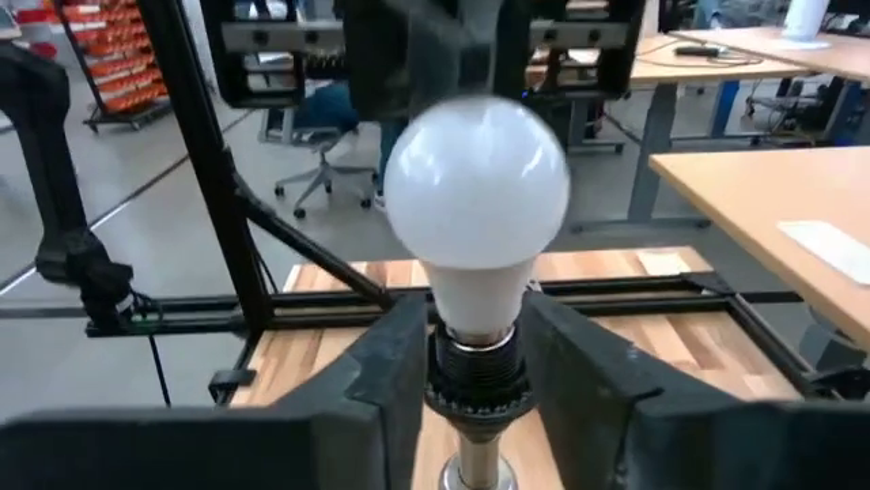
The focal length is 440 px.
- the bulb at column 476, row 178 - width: 0.05 metres
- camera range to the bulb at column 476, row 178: 0.11 metres
